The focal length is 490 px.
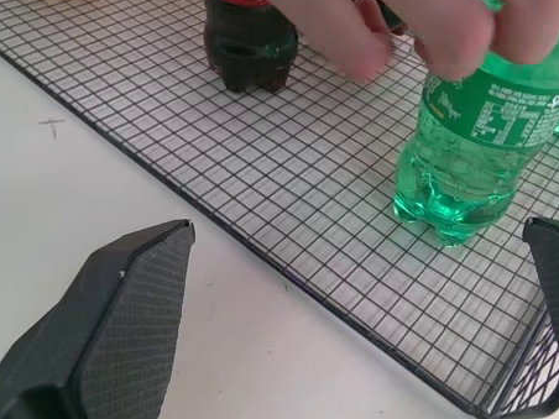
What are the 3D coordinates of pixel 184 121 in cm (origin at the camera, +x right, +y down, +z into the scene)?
(-5.9, -5.6, 31.5)

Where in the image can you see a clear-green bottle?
[492,116]

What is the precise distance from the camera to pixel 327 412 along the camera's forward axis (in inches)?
7.98

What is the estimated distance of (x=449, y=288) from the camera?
0.806 ft

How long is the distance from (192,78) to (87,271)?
0.292m

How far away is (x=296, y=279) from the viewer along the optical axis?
240mm

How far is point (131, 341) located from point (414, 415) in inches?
6.56

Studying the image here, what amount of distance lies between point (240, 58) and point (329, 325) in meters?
0.172

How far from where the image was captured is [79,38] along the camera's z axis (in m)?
0.368

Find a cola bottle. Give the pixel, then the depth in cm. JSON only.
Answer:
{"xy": [249, 43], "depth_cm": 29.5}

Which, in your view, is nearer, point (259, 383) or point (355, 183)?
point (259, 383)

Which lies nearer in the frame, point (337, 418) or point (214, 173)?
point (337, 418)

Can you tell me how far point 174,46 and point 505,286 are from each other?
0.284m

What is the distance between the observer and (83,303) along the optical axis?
0.069 metres

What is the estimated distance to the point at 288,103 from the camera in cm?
33.7

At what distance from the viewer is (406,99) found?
348mm

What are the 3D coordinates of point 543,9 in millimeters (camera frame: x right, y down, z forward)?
(67, -51, 117)

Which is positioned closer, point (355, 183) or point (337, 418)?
point (337, 418)

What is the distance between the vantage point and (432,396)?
20.9cm
